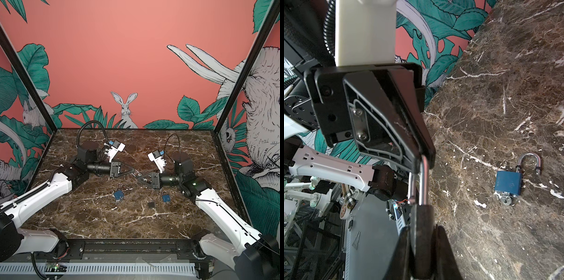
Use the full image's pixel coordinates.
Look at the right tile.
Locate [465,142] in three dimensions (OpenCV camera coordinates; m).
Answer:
(0.116, 0.006, 0.449)

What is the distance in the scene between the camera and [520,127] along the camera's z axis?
347 millimetres

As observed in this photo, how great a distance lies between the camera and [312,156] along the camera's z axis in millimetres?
388

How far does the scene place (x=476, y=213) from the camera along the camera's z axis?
0.337 meters

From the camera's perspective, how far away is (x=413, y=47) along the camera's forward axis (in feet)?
2.123

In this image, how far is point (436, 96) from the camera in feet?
2.231

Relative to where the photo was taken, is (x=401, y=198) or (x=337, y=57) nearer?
(x=337, y=57)

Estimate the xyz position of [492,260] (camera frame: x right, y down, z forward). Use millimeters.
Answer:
(123, 204, 279)

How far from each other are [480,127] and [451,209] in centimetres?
21.5

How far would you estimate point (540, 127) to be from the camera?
0.316 m

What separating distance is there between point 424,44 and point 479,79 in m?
0.291

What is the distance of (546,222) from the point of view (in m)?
0.248

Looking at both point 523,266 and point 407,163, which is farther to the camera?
point 523,266

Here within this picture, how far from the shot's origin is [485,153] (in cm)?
38.5

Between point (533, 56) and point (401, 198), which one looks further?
point (401, 198)

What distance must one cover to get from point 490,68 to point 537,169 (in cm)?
33.9

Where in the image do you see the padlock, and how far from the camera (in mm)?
(421, 218), 73 mm

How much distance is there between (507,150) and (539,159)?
6.5 cm
